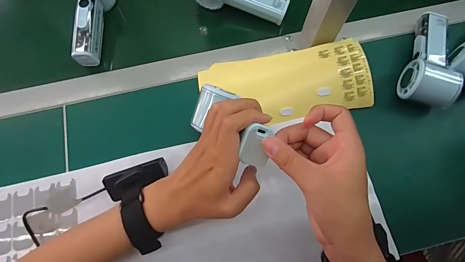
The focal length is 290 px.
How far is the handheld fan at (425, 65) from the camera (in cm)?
41.5
